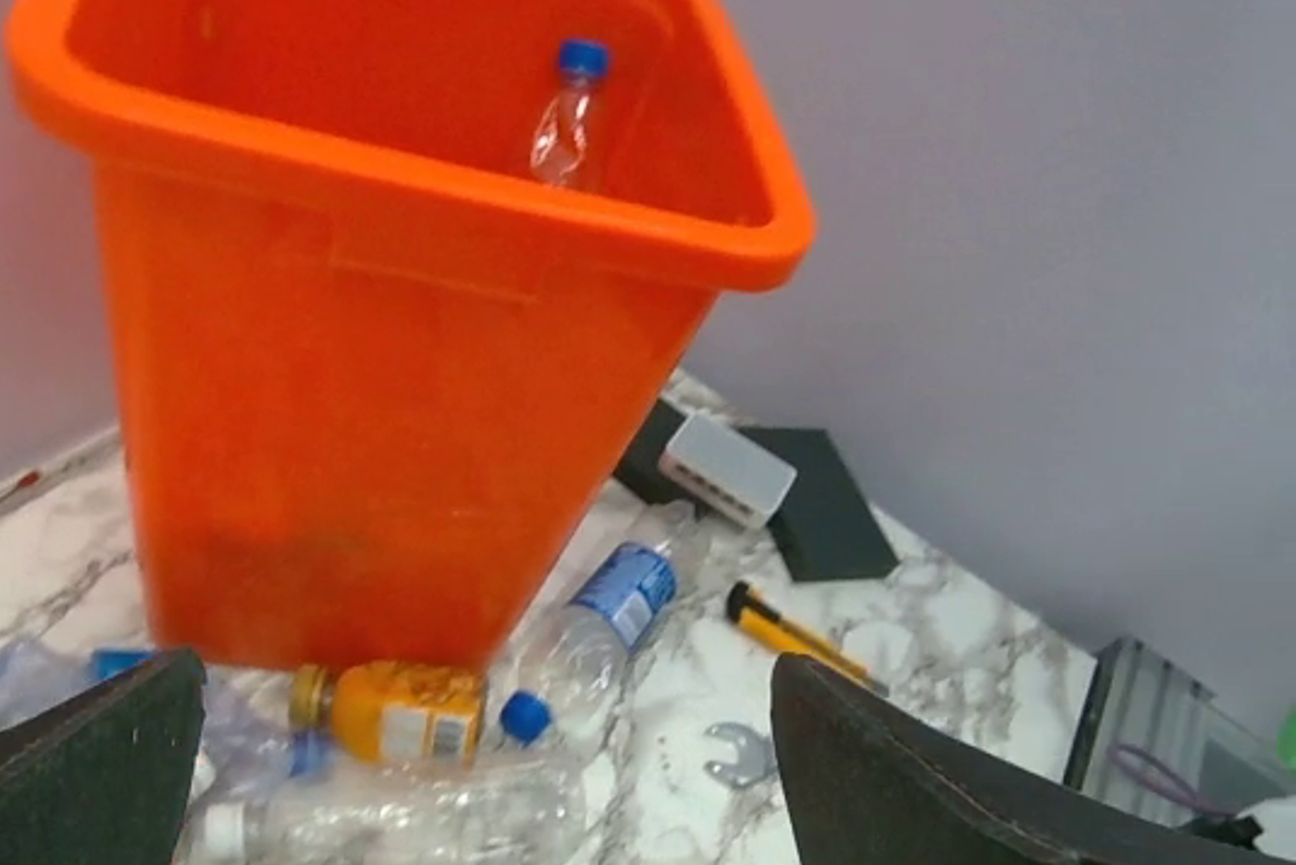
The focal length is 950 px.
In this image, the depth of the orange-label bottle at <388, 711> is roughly 557 millimetres.
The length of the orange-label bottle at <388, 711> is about 113 millimetres.
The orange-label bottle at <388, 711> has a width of 60 millimetres.
